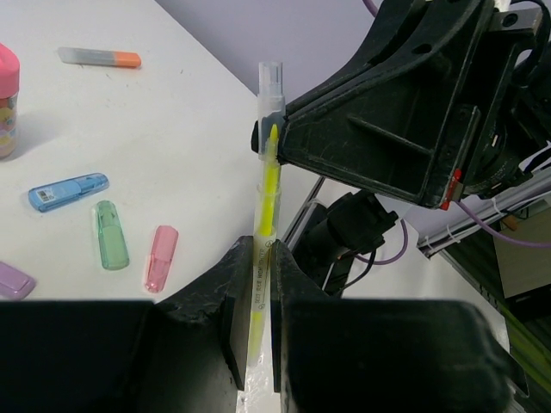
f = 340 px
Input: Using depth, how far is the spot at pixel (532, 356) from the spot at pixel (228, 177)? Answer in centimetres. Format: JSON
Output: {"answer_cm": 308.1}
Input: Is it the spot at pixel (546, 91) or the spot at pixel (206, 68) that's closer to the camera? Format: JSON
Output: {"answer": "spot at pixel (546, 91)"}
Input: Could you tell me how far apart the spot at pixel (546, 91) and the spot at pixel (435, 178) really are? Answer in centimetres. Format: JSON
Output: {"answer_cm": 10.5}
